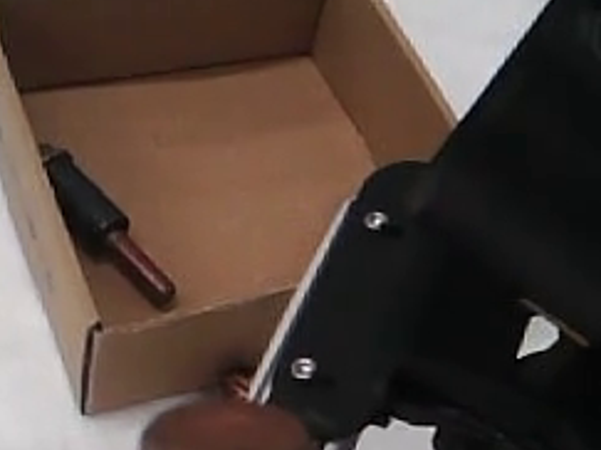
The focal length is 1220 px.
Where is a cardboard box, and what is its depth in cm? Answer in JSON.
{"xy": [228, 102], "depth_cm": 48.7}
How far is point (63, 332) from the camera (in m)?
0.40
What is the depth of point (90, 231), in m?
0.42
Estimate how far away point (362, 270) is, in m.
0.25
